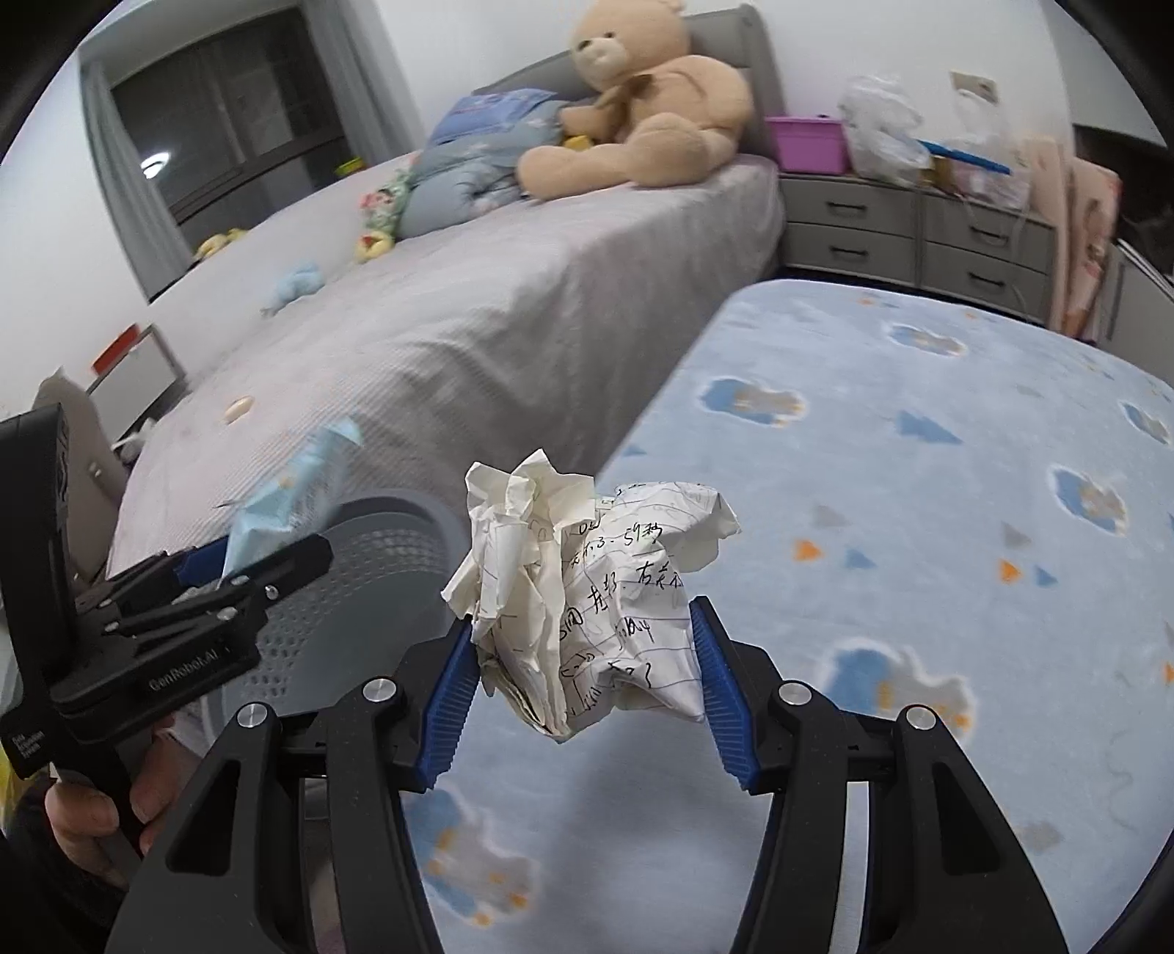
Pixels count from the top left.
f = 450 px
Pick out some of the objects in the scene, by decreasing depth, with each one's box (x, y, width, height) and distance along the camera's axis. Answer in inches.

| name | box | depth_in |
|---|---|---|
| light blue plush toy | [265, 263, 60, 52] | 51.5 |
| pink storage box | [766, 117, 83, 58] | 36.1 |
| bed | [110, 7, 674, 565] | 21.0 |
| gray plastic basket | [204, 490, 265, 245] | 15.1 |

